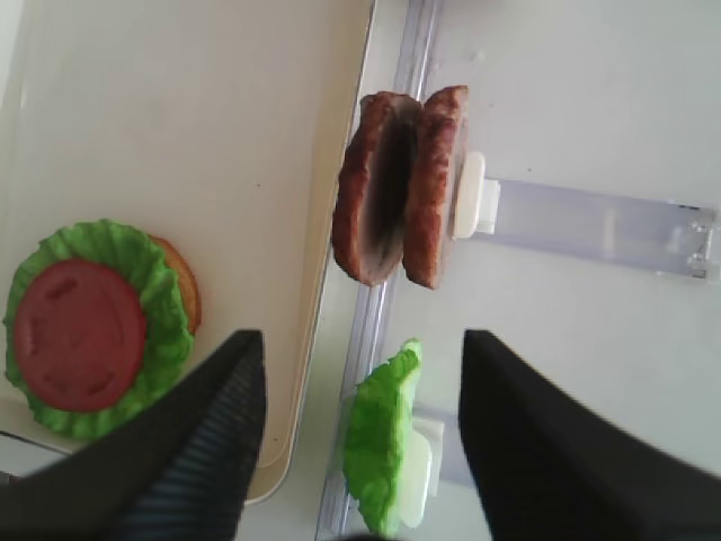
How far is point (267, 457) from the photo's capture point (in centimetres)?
30.7

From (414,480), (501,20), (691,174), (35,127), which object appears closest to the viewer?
(414,480)

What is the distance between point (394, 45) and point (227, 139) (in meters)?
0.109

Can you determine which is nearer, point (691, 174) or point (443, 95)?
point (443, 95)

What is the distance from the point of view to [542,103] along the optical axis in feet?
0.942

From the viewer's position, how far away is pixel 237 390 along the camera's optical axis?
0.318 feet

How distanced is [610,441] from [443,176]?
136 millimetres

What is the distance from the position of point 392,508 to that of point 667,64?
24.6cm

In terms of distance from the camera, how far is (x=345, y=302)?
0.300 m

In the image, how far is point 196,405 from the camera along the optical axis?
0.085 metres

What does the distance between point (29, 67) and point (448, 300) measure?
11.74 inches

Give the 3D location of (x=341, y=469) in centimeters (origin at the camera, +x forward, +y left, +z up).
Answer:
(29.5, 1.2, -11.6)

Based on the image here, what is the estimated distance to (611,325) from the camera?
27.6 centimetres

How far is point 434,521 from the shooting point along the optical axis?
28.8 centimetres

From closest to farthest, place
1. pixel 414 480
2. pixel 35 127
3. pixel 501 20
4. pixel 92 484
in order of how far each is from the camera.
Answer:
pixel 92 484
pixel 414 480
pixel 501 20
pixel 35 127

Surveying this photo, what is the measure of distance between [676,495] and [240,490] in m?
0.073

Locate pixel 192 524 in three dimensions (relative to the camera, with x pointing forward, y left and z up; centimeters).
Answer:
(7.4, 2.3, -3.6)

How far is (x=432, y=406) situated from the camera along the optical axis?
0.955 feet

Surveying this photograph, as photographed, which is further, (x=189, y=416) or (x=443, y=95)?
(x=443, y=95)

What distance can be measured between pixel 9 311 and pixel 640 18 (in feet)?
1.243

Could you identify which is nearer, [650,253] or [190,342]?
[650,253]

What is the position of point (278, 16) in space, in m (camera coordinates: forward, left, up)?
(0.316, 0.049, 0.135)

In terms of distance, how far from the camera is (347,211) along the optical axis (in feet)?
0.689
